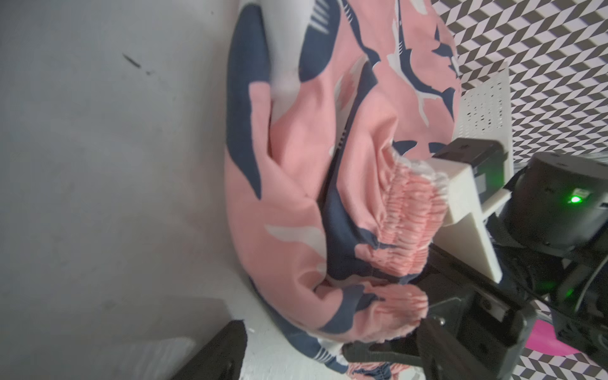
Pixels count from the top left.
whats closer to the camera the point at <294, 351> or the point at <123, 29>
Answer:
the point at <123, 29>
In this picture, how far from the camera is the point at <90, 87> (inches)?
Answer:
2.7 inches
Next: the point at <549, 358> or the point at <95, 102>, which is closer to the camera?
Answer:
the point at <95, 102>
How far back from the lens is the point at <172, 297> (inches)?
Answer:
3.4 inches
